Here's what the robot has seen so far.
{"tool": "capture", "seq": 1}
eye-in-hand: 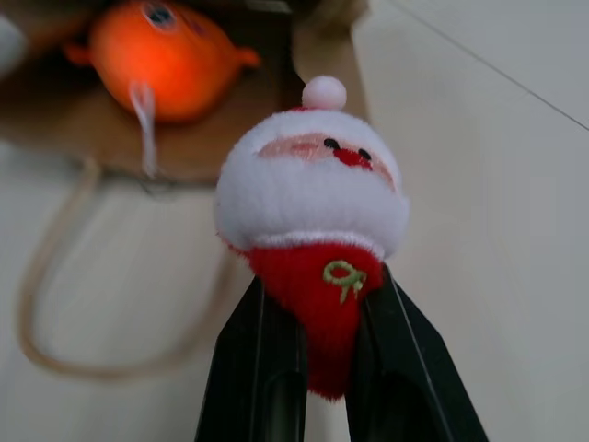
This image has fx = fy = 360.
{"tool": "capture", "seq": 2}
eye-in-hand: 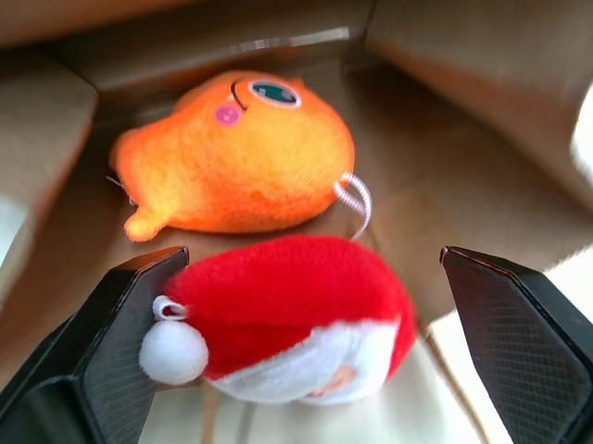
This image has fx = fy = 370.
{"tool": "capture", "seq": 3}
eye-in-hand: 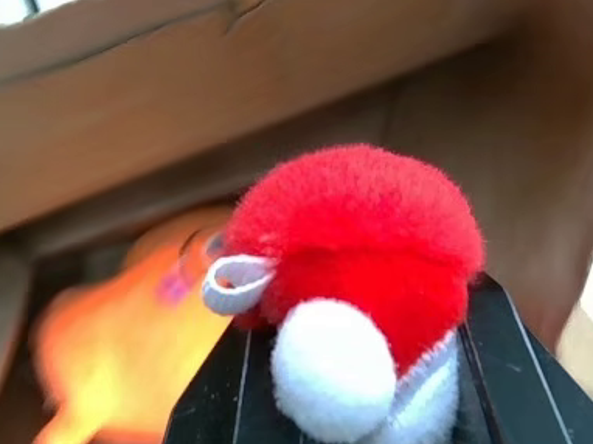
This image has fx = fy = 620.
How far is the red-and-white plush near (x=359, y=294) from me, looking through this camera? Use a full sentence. The camera's distance to the red-and-white plush near (x=359, y=294) comes out to 64 mm.
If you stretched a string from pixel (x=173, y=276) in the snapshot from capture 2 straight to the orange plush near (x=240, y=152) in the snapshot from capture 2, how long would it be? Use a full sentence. Pixel (x=173, y=276) in the snapshot from capture 2 and the orange plush near (x=240, y=152) in the snapshot from capture 2 are 60 mm apart.
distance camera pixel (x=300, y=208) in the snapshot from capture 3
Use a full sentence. In camera coordinates, pixel (x=300, y=208) in the snapshot from capture 3 has a depth of 67 mm.
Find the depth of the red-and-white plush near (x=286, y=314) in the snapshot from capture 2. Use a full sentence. In camera coordinates, the red-and-white plush near (x=286, y=314) in the snapshot from capture 2 has a depth of 85 mm.
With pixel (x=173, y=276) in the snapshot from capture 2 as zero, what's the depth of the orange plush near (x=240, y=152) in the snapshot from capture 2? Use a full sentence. With pixel (x=173, y=276) in the snapshot from capture 2 set to zero depth, the orange plush near (x=240, y=152) in the snapshot from capture 2 sits at 46 mm.
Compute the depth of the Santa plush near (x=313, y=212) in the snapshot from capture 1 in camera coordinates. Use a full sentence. From where the picture was taken, the Santa plush near (x=313, y=212) in the snapshot from capture 1 is about 68 mm away.
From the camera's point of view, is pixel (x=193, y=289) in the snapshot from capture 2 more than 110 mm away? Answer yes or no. No.
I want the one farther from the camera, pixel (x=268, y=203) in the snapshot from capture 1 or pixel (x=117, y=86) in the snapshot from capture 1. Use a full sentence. Depth comparison of pixel (x=268, y=203) in the snapshot from capture 1 and pixel (x=117, y=86) in the snapshot from capture 1: the farther is pixel (x=117, y=86) in the snapshot from capture 1.
